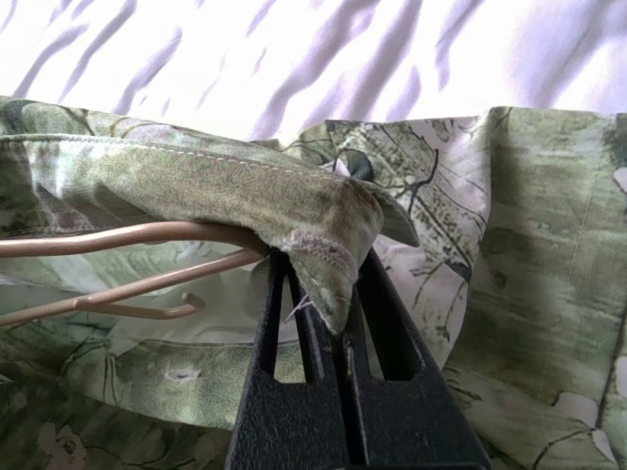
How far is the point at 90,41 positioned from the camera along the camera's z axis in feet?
1.25

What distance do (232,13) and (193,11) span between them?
0.116 feet

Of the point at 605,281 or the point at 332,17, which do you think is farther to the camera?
the point at 332,17

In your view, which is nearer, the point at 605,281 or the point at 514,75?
the point at 605,281

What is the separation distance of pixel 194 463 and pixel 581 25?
1.027 feet

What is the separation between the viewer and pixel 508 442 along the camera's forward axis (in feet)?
0.67

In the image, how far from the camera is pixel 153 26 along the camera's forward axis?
0.36 metres

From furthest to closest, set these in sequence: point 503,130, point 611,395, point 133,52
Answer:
1. point 133,52
2. point 503,130
3. point 611,395

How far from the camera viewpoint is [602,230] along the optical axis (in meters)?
0.23

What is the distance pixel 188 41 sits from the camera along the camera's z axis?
0.35 metres

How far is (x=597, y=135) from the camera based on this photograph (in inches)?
9.25

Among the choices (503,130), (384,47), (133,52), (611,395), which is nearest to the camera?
(611,395)

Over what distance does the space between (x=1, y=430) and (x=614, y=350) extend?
0.37 metres

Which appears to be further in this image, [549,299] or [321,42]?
[321,42]

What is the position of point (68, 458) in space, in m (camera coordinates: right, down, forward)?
(-0.164, 0.150, 0.312)

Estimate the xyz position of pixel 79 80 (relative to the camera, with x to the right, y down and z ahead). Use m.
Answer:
(-0.185, -0.123, 0.378)

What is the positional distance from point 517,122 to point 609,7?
68 mm

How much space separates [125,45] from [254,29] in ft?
0.38

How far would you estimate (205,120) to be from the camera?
327mm

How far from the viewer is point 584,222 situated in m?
0.23

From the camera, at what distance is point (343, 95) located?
0.29 metres

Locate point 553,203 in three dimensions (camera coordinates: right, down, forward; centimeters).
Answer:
(11.1, -1.4, 23.5)
